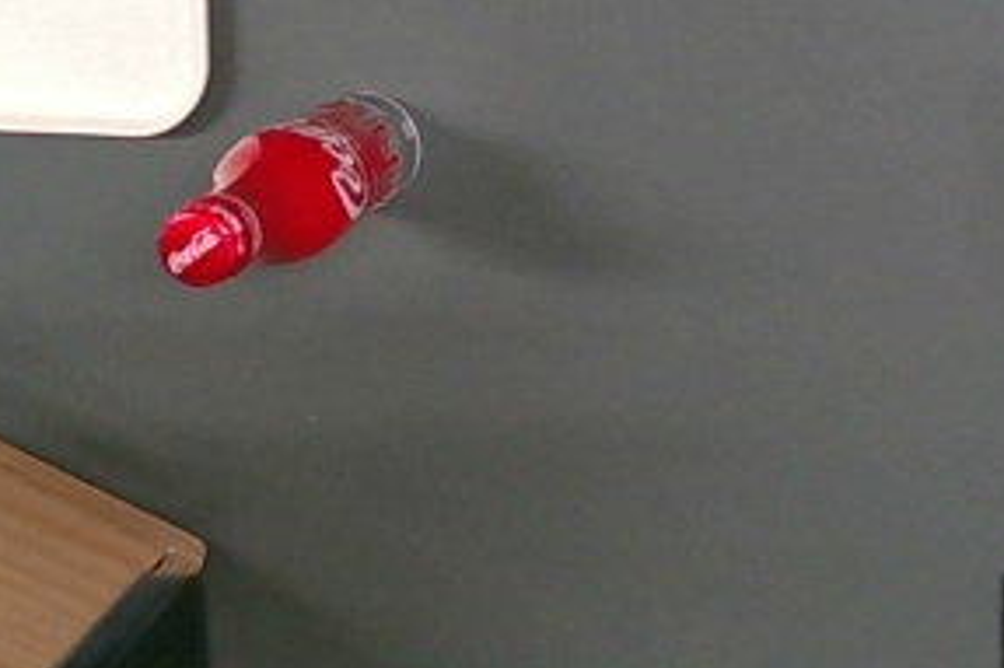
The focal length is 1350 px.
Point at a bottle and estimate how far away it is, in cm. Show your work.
Location: (295, 187)
Opposite edges: (261, 130), (314, 256)
Apparent size = sqrt((314 - 261)**2 + (256 - 130)**2) = 137 px
Actual size ~ 5.0 cm
Depth = focal length * actual size / apparent size = 1350 * 5.0 / 137 = 49.3 cm
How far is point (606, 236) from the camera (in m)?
0.616
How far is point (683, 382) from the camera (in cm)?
62.6
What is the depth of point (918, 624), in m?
0.641
